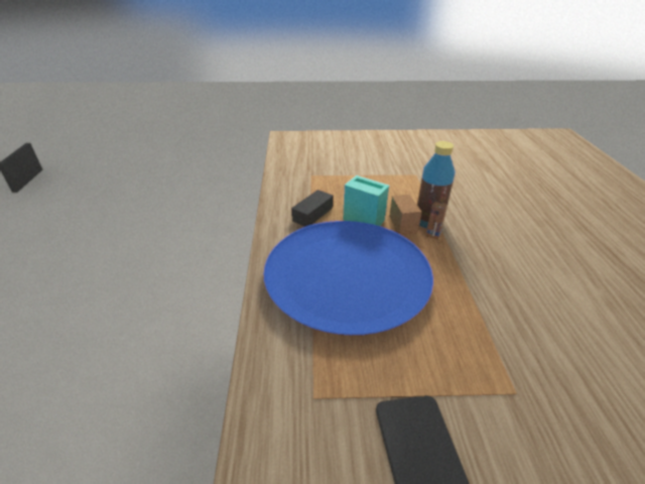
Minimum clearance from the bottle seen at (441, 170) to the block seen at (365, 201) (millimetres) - 57mm
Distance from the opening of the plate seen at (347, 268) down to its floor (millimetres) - 15mm
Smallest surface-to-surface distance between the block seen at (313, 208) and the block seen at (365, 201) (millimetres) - 38mm
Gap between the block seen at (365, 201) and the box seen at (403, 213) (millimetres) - 11mm
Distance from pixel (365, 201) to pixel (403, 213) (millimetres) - 72mm
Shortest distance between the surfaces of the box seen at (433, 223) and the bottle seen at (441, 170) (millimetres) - 8mm
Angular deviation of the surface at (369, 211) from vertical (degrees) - 0°
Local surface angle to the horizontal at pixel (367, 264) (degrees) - 0°
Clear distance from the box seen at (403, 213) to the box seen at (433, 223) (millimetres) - 16mm
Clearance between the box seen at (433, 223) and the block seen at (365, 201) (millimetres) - 85mm
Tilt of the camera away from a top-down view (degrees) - 53°
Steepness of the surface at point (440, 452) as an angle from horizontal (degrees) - 0°
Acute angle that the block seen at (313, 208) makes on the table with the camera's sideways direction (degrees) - 55°
